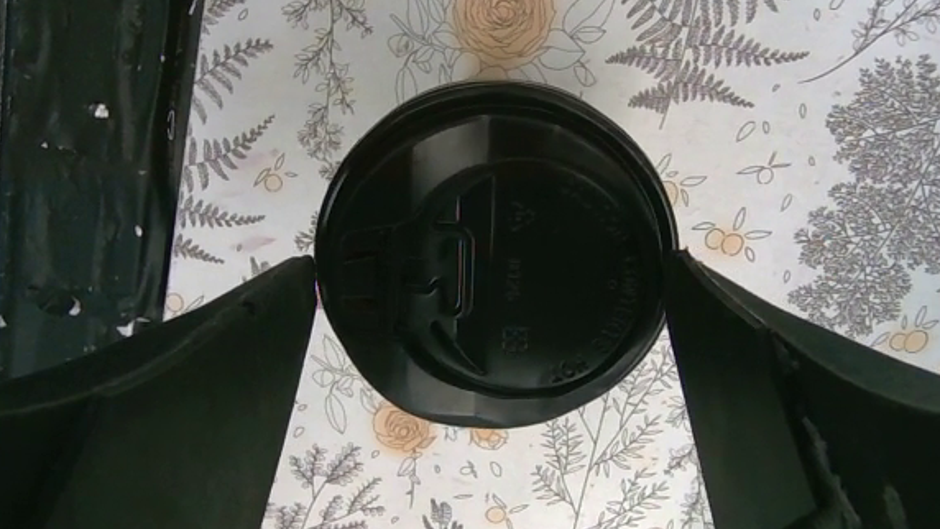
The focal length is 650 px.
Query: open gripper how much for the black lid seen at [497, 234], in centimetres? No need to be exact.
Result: 8 centimetres.
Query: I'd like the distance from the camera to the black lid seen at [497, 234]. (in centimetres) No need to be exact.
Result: 15 centimetres.
